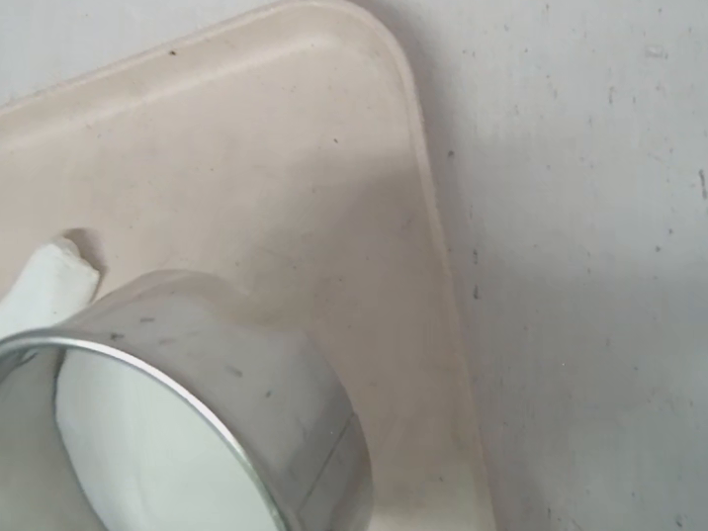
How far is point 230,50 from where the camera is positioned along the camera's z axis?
0.608 feet

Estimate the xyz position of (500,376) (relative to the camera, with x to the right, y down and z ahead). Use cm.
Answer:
(3.1, 2.2, 16.0)

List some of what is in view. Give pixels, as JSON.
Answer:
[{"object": "wrapper", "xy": [177, 487]}, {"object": "ring", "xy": [196, 365]}]

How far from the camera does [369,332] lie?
167 mm

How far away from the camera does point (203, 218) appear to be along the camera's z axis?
18.2cm

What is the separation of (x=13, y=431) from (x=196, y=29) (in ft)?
0.401

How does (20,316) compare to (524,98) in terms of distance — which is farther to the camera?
(20,316)

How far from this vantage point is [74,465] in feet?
0.411

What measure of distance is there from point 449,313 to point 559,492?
0.040 meters

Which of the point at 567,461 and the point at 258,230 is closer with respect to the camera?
the point at 567,461

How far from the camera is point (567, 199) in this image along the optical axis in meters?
0.161

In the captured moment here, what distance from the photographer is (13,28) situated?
8.32 inches

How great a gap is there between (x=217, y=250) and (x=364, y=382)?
2.00 inches

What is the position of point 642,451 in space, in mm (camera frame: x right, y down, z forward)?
(56, 34, 153)

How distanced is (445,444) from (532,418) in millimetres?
19

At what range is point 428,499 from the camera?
0.160 meters

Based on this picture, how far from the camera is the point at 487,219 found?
164 mm
